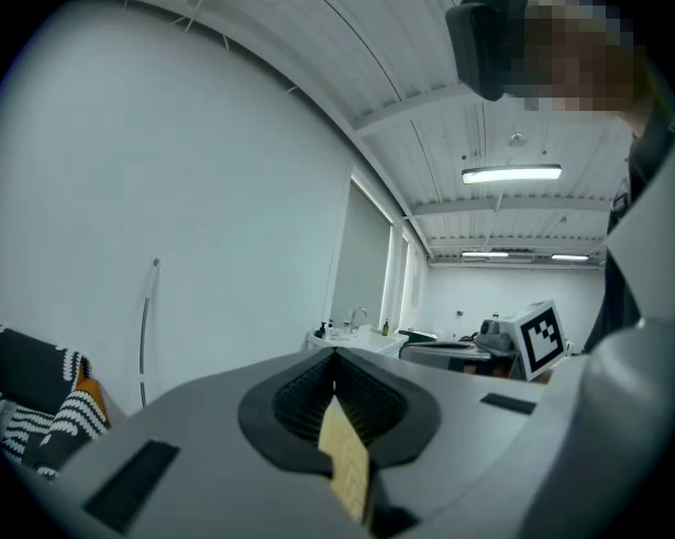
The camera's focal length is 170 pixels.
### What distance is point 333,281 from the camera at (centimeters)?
144.8

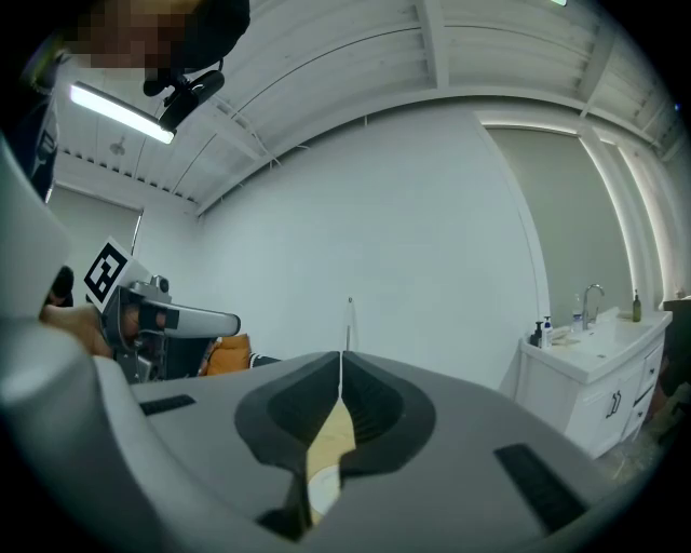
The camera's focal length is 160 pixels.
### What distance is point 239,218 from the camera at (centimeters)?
169.4

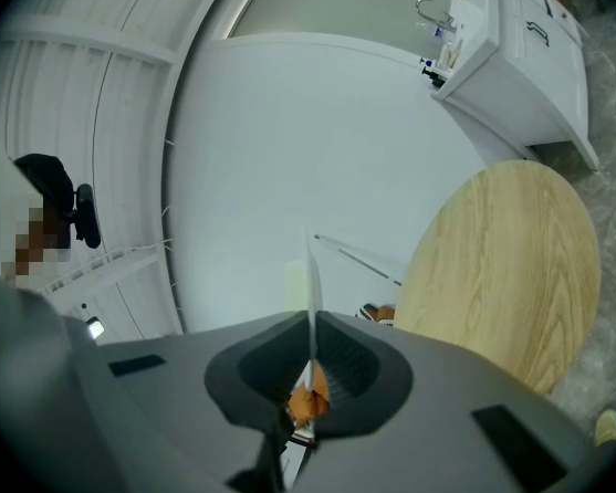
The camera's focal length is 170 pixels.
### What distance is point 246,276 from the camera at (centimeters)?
139.6

